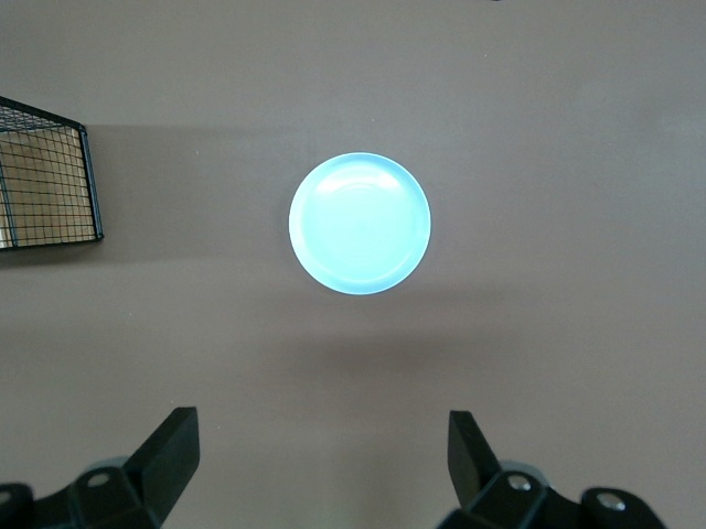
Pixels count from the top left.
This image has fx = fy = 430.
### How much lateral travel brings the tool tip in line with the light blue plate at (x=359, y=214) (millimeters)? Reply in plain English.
The left-right offset of the light blue plate at (x=359, y=214) with respect to the end effector is 19 millimeters to the right.

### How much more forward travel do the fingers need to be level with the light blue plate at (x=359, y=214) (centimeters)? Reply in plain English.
Only counting the approach direction, the light blue plate at (x=359, y=214) is forward of the fingertip plane by 40.9 centimeters.

